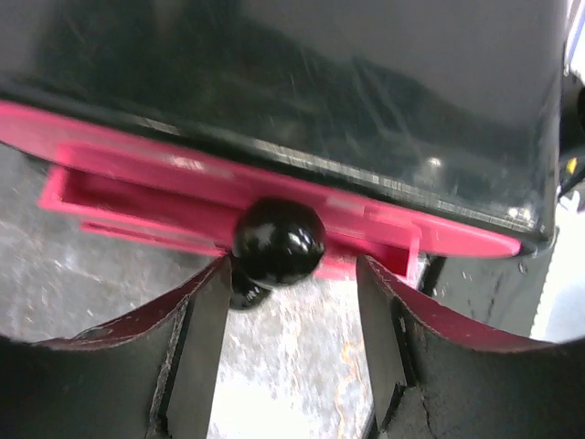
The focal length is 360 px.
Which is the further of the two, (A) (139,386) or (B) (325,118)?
(B) (325,118)

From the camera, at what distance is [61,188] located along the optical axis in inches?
5.37

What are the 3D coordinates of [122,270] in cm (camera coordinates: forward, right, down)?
(23.8, -11.8, 3.3)

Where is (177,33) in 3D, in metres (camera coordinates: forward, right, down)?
(0.082, -0.028, -0.043)

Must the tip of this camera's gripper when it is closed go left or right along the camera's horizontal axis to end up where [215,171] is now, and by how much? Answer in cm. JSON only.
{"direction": "left", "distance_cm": 2.0}

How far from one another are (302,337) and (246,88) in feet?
0.73

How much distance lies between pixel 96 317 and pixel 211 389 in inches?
6.13

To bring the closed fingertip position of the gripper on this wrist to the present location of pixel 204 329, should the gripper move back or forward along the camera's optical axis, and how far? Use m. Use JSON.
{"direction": "back", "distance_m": 0.045}

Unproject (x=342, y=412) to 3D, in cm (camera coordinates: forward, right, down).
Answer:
(27.4, 3.4, 14.7)

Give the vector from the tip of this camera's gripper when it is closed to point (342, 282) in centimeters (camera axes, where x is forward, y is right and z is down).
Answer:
(13.6, 3.7, 3.0)

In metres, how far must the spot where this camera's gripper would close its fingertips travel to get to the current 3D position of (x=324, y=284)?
0.14

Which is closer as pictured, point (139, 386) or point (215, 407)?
point (139, 386)

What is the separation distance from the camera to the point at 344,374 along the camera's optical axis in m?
0.28

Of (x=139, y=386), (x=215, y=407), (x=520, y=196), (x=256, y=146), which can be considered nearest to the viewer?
(x=139, y=386)

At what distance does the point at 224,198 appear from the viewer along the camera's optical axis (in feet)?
0.40

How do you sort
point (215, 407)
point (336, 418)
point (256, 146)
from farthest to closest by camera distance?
point (336, 418) > point (215, 407) > point (256, 146)

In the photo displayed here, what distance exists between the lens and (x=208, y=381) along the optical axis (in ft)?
0.36

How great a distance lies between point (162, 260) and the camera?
24.7 centimetres

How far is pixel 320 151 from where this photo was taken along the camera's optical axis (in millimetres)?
89

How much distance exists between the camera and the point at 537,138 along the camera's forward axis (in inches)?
4.45

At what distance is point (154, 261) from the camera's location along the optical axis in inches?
9.65

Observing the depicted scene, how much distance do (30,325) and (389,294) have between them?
230 mm

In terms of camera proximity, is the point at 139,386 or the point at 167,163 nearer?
the point at 139,386

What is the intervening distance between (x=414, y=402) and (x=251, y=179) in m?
0.07

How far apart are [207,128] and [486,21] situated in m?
0.10

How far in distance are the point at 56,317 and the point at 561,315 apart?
1.427 feet

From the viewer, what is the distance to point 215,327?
119 millimetres
